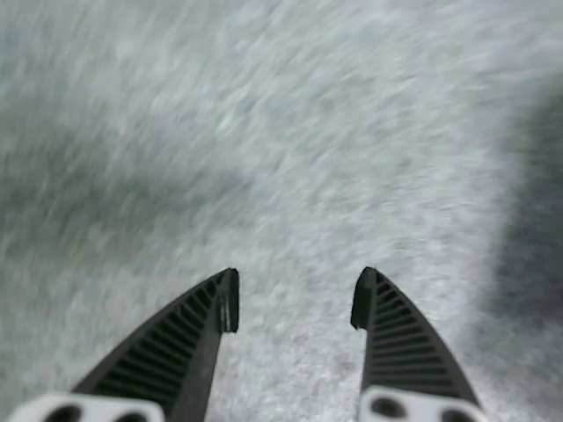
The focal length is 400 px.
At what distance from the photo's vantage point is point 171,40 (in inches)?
7.88

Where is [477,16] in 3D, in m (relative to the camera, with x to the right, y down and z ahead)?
(0.099, -0.094, 0.196)

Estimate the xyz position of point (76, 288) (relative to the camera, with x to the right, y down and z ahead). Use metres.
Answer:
(-0.101, 0.041, 0.204)

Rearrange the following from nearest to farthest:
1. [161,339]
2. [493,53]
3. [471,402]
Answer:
[471,402], [161,339], [493,53]

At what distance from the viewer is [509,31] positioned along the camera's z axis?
0.644 feet

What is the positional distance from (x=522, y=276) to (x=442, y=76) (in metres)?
0.106

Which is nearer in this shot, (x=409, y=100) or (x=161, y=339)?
(x=161, y=339)

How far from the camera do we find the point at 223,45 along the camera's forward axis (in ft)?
0.653

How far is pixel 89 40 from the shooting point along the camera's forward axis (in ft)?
0.660

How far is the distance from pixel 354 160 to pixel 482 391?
131 millimetres

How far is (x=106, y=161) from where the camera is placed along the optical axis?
0.664 feet

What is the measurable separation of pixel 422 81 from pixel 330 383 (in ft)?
0.516

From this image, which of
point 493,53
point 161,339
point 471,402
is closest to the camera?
point 471,402

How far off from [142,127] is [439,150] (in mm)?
149

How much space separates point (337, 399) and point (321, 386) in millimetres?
10

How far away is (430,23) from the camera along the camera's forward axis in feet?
0.646

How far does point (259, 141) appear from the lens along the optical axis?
0.200 meters

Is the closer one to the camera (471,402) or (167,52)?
(471,402)

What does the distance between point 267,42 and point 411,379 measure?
168 mm

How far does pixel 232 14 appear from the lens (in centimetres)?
19.8

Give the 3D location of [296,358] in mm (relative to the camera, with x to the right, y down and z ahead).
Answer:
(10, 76, 201)

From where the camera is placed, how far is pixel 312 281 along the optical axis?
7.90 inches

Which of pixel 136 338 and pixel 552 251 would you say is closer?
pixel 136 338
